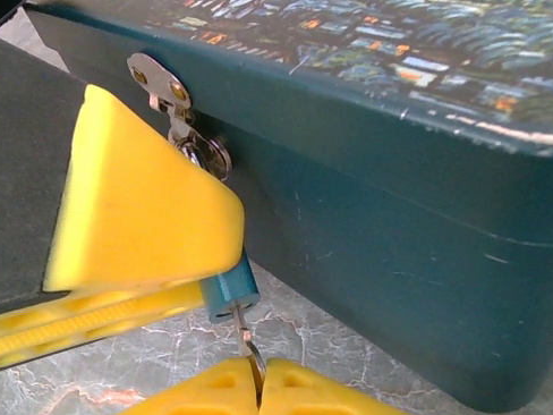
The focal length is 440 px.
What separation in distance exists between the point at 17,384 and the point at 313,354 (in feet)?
0.54

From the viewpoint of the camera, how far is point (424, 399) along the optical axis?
14.0 cm

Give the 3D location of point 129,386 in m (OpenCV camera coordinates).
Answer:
(-0.065, 0.079, 0.191)

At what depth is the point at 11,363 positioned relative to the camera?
0.331 feet

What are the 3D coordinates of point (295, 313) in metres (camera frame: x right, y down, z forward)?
(0.007, 0.041, 0.173)

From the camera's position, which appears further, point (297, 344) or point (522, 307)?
point (297, 344)

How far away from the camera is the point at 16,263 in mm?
61

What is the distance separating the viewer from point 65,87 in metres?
0.07

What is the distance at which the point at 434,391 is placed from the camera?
0.459ft

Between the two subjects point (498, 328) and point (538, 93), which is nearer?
point (538, 93)

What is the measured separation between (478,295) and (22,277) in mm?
71

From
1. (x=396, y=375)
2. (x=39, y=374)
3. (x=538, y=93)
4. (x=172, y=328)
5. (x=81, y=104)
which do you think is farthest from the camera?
(x=39, y=374)

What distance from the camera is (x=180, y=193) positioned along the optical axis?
0.08m

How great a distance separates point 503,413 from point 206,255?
0.343 feet

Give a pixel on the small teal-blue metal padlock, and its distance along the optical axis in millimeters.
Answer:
(231,286), 89 millimeters

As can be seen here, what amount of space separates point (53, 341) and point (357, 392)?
0.07 m

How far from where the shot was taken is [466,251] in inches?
2.69

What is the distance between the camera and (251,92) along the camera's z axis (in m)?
0.08

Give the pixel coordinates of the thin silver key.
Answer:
(249,345)
